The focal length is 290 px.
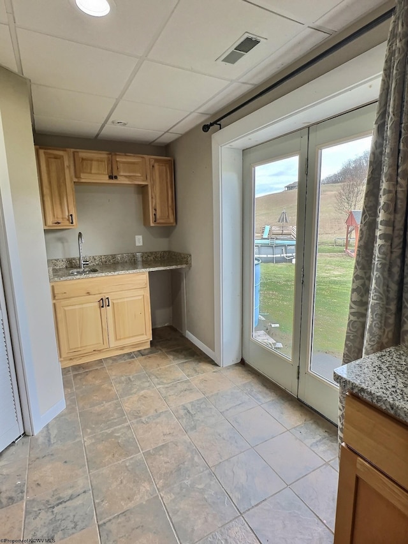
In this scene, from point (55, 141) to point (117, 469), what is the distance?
121 inches

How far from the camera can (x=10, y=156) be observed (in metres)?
1.75

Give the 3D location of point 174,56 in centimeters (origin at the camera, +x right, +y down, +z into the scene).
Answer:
(-17, -121, 161)

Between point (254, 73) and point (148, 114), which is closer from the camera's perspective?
point (254, 73)

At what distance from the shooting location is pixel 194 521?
1374mm

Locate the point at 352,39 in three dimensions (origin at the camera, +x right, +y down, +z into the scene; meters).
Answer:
(0.71, -1.11, 1.37)

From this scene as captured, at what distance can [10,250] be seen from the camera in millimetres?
1749

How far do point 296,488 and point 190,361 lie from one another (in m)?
1.58

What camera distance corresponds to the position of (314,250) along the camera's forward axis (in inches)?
77.5

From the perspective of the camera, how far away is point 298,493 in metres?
1.50

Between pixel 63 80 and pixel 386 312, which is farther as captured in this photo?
pixel 63 80

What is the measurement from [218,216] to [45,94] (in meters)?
1.56

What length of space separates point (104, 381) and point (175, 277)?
156 cm

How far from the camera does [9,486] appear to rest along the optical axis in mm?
1576

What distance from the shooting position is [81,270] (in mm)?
3121

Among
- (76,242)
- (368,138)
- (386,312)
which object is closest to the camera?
(386,312)

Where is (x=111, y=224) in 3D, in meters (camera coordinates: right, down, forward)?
(-1.12, -0.57, 3.47)

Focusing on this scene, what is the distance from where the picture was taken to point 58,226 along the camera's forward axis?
2.96 m

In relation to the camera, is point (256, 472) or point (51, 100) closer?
point (256, 472)

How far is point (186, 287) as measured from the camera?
3447 millimetres

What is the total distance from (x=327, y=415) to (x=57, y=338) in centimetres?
244

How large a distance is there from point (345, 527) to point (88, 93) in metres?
2.70

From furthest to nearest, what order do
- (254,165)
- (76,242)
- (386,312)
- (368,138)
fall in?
(76,242), (254,165), (368,138), (386,312)
